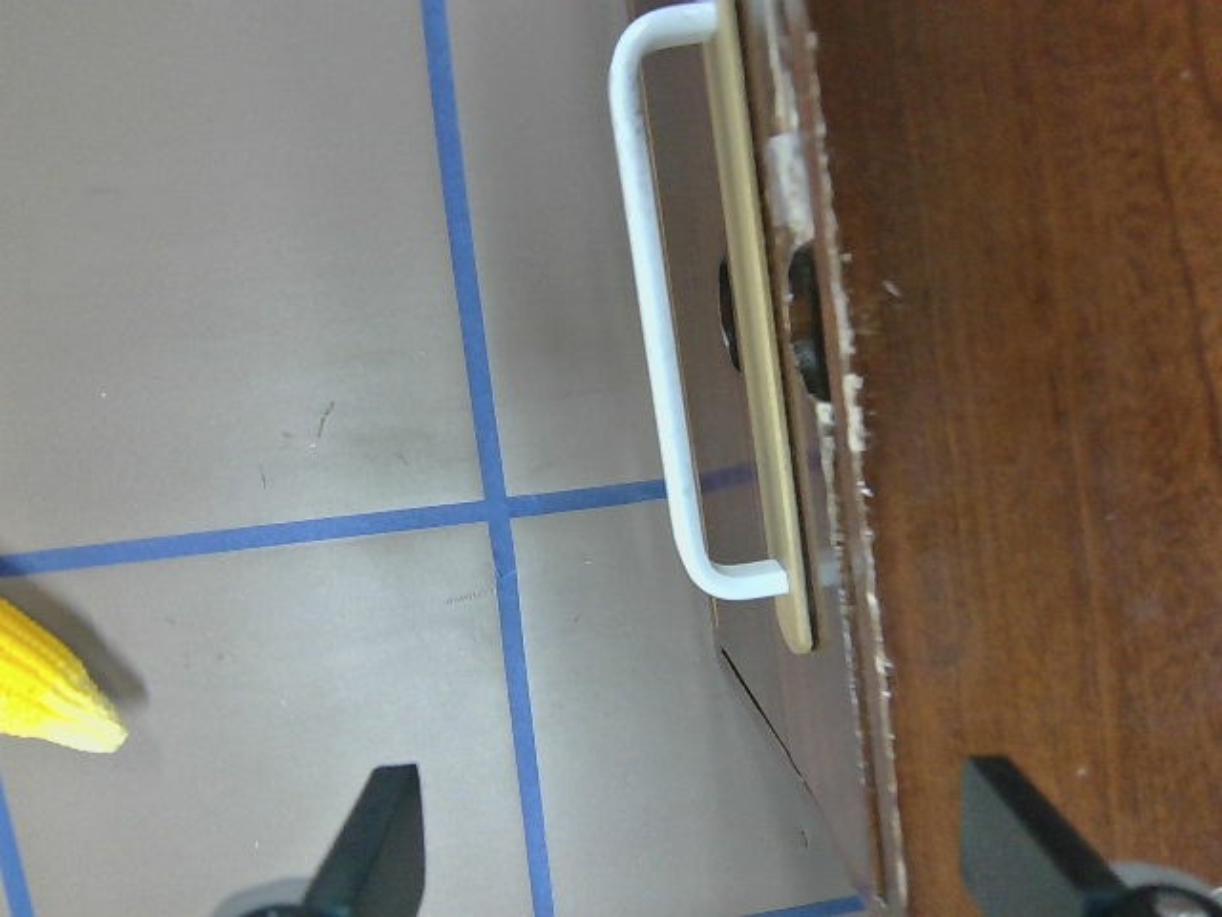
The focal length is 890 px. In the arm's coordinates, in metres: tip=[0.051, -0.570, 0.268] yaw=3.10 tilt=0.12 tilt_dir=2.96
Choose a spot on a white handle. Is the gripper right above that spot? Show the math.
White handle: at (728, 581)
Going straight down, the gripper lands at: (582, 514)
Gap right in the picture ≈ 0.033 m
Gap up in the picture ≈ 0.009 m (measured in the arm's xy plane; from this camera angle, the point appears below the landing spot)
Picture right, in the arm's axes = (cos(yaw), sin(yaw)) = (cos(3.10), sin(3.10)) = (-0.999, 0.042)
Picture up, in the arm's axes = (-sin(yaw), cos(yaw)) = (-0.042, -0.999)
Move = gap right × picture right + gap up × picture up = 0.033 × (-0.999, 0.042) + 0.009 × (-0.042, -0.999) = (-0.033, -0.008) m
Target = tip + move = (0.051, -0.570) + (-0.033, -0.008) = (0.018, -0.578) m
Length of the move = √((-0.033)² + (-0.008)²) = 0.034 m
Lined up (within 0.02 m)? 0.034 ≥ 0.02, so no
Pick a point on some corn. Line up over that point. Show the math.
Corn: at (52, 702)
Going straight down, the gripper lands at: (582, 514)
Gap right in the picture ≈ -0.223 m
Gap up in the picture ≈ -0.063 m
Picture right, in the arm's axes = (cos(yaw), sin(yaw)) = (cos(3.10), sin(3.10)) = (-0.999, 0.042)
Picture up, in the arm's axes = (-sin(yaw), cos(yaw)) = (-0.042, -0.999)
Move = gap right × picture right + gap up × picture up = -0.223 × (-0.999, 0.042) + (-0.063) × (-0.042, -0.999) = (0.225, 0.054) m
Target = tip + move = (0.051, -0.570) + (0.225, 0.054) = (0.276, -0.516) m
Length of the move = √(0.225² + 0.054²) = 0.231 m
Lined up already (within 0.02 m)? 0.231 ≥ 0.02, so no
